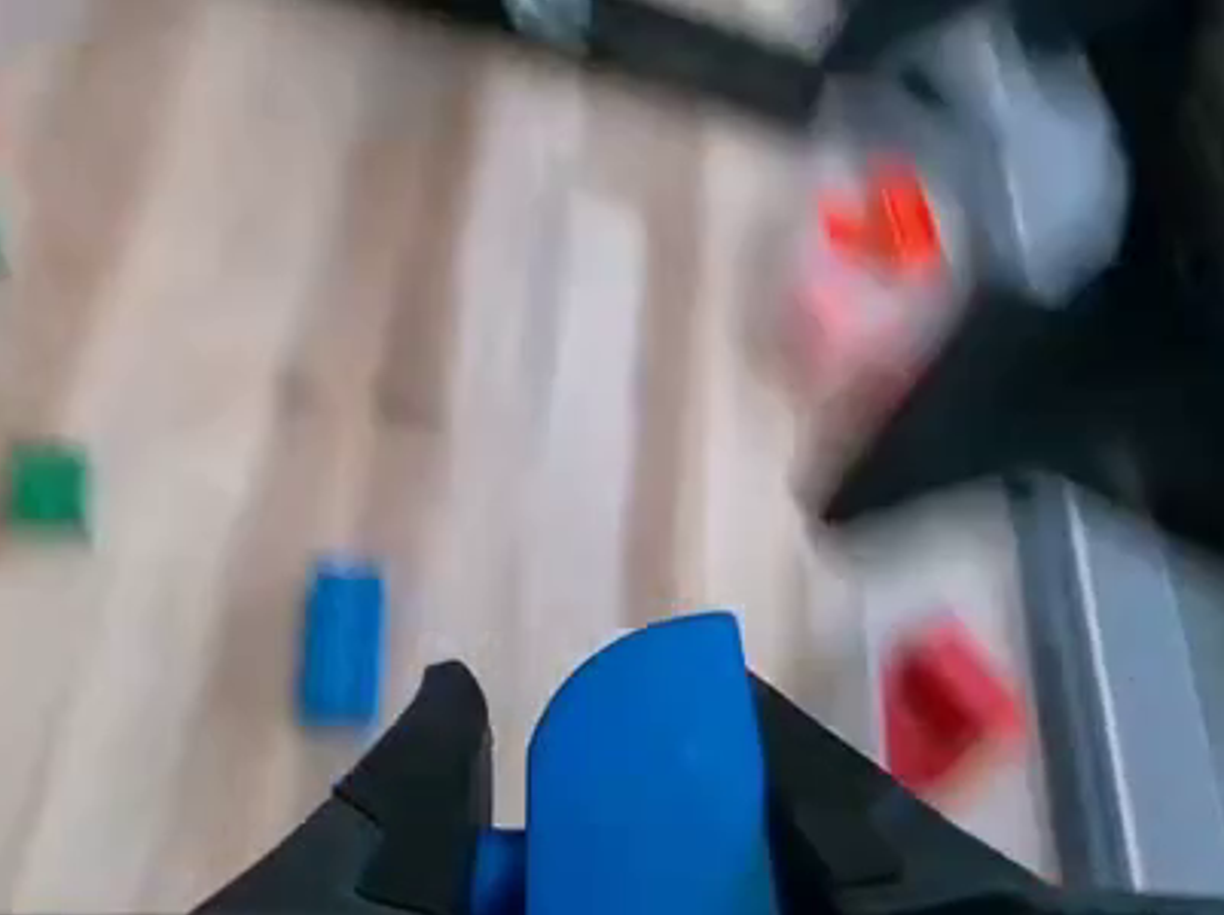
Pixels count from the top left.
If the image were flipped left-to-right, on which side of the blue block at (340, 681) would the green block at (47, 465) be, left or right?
right
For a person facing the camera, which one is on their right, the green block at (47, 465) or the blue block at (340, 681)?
the green block
